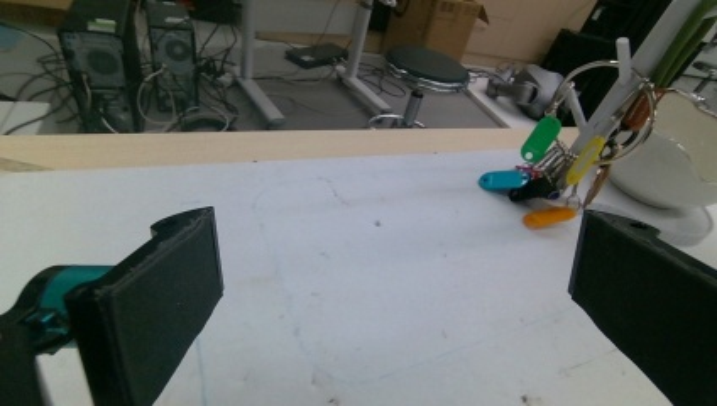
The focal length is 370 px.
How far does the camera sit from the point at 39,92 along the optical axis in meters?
1.39

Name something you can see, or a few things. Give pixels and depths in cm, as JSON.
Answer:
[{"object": "thin white post", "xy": [624, 60], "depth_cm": 28.1}]

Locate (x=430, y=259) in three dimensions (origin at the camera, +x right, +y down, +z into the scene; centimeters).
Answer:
(5.7, 4.5, 28.3)

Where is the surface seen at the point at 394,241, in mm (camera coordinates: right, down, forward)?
(30, 31, 290)

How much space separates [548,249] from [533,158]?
0.09 m

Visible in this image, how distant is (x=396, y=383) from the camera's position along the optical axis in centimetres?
20.3

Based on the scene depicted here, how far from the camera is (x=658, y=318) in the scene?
71mm

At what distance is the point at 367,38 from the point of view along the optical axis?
2523mm

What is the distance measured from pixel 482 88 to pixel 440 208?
7.765ft

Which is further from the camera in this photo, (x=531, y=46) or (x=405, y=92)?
(x=531, y=46)

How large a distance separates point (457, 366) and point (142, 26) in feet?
5.54

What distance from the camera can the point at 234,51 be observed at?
1.95 metres

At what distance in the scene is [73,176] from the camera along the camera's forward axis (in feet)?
0.86

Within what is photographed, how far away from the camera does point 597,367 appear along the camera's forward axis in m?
0.24

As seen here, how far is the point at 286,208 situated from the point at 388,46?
245.1 centimetres

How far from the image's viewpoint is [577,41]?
266.8 cm

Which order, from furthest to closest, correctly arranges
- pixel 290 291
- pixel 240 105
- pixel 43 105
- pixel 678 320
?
pixel 240 105 > pixel 43 105 > pixel 290 291 > pixel 678 320

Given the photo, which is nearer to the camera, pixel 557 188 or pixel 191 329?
pixel 191 329
